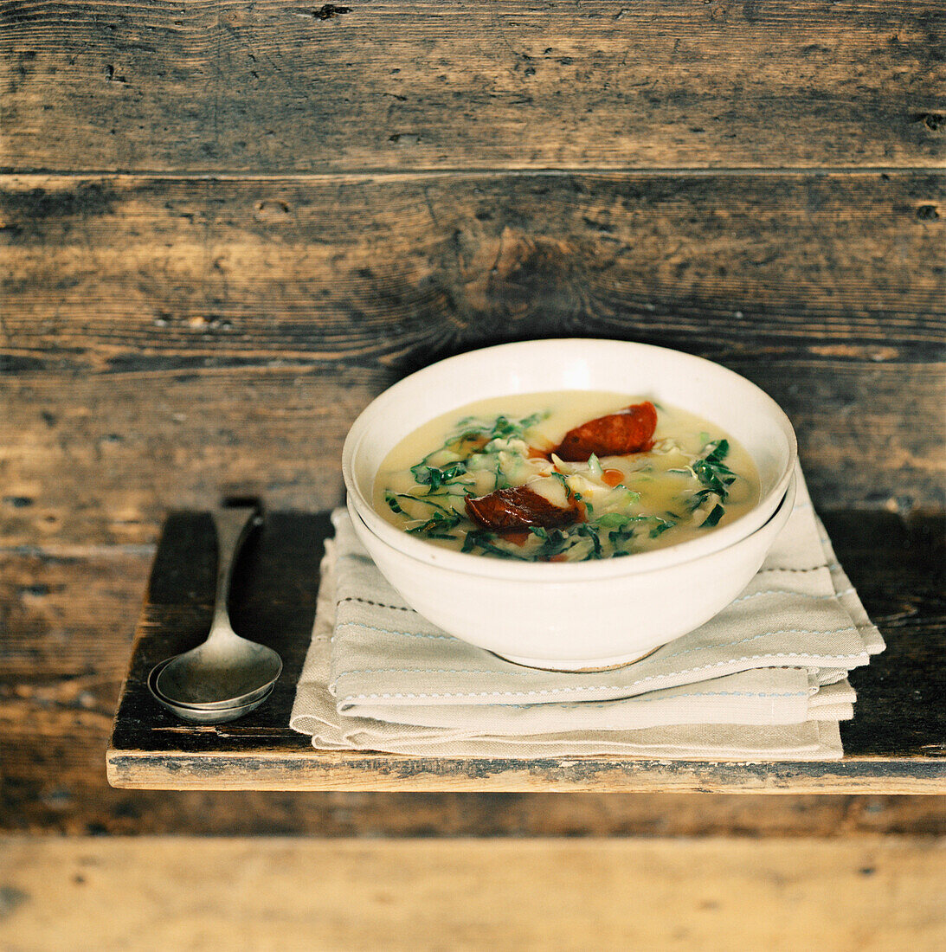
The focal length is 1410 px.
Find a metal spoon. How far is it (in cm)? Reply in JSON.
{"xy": [222, 646], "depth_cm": 59.0}
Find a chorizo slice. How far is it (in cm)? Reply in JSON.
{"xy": [521, 511], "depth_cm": 52.7}
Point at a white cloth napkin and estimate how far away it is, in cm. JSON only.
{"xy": [600, 712], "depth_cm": 53.5}
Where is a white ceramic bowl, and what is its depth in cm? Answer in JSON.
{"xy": [596, 588], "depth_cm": 48.0}
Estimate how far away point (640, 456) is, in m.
0.567
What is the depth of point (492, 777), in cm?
54.0
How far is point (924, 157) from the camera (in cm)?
62.5
